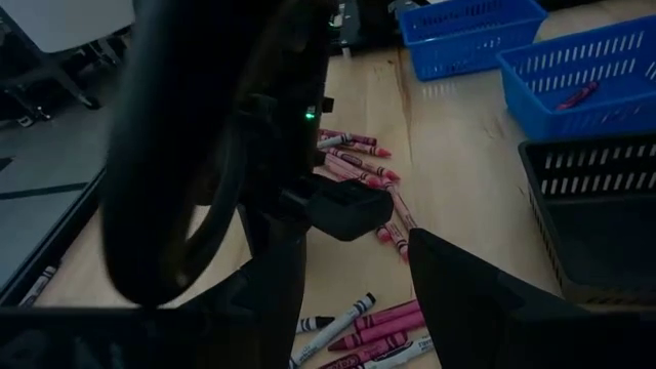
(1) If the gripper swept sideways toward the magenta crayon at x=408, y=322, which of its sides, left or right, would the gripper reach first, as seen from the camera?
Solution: left
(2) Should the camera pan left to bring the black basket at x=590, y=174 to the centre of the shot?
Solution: no
